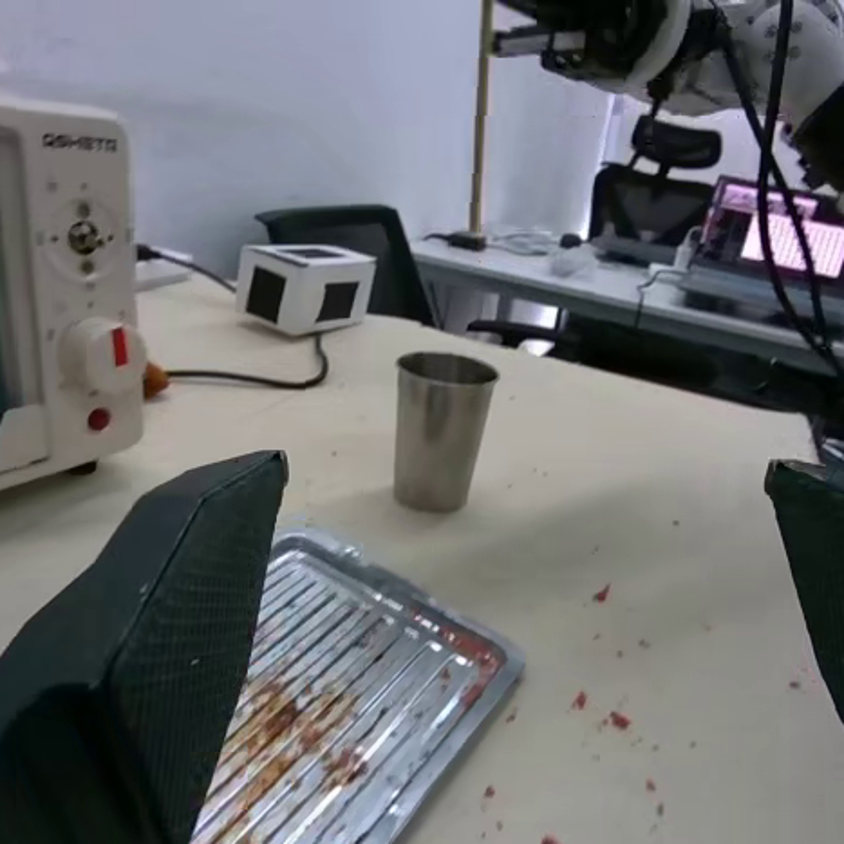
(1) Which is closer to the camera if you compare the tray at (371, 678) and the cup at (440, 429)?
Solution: the tray
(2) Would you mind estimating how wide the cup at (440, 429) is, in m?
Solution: 0.051 metres
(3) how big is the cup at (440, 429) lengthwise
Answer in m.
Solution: 0.099 metres
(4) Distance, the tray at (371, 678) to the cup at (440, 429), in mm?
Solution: 161 millimetres
